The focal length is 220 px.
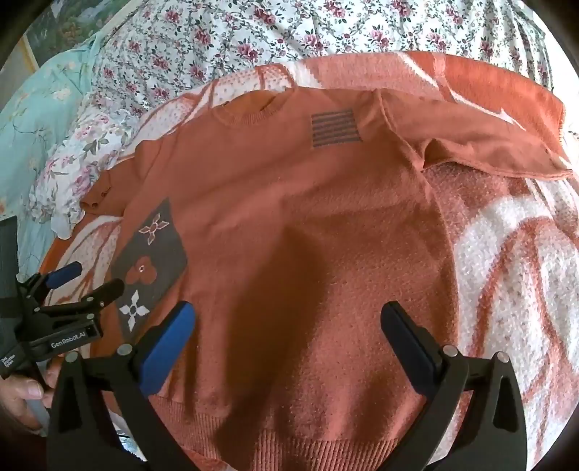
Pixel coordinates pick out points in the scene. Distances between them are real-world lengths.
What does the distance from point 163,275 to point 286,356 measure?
7.20 inches

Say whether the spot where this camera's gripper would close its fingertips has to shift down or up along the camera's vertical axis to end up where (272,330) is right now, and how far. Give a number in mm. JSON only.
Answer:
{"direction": "down", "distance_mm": 45}

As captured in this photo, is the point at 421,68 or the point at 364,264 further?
the point at 421,68

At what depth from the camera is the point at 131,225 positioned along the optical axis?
32.2 centimetres

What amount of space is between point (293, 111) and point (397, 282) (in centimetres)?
29.3

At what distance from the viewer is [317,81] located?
0.373 m

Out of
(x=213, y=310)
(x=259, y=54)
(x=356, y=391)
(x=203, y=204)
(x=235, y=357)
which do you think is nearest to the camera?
(x=356, y=391)

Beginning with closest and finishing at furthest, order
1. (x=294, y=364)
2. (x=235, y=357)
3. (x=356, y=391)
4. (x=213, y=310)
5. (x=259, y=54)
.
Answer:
1. (x=356, y=391)
2. (x=294, y=364)
3. (x=235, y=357)
4. (x=213, y=310)
5. (x=259, y=54)

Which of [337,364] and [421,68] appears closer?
[337,364]

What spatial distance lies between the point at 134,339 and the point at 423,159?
420mm

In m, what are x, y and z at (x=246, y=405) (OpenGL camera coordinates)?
(-0.036, -0.147, -0.153)

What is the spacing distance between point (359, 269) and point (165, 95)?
651mm

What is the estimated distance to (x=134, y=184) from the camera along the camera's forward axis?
0.392 m

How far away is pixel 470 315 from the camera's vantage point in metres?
0.133

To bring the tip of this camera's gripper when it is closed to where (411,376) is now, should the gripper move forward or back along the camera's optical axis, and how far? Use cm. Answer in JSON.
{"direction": "back", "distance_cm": 6.3}

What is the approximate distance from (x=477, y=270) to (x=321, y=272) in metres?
0.155

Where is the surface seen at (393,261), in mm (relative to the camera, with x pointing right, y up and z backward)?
(93, -20, -182)

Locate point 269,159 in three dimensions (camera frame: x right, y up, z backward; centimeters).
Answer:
(-2.6, 10.8, -29.2)

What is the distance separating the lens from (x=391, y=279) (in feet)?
0.566

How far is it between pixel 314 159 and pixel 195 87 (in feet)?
1.424

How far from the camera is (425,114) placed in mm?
234

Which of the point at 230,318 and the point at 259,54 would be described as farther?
the point at 259,54

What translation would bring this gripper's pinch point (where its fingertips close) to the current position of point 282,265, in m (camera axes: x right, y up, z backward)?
(-0.006, 0.009, -0.094)

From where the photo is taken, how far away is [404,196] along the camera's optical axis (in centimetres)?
21.5

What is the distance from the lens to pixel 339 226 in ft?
0.741

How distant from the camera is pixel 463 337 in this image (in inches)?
4.98

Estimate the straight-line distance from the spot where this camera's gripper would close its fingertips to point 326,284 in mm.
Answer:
69
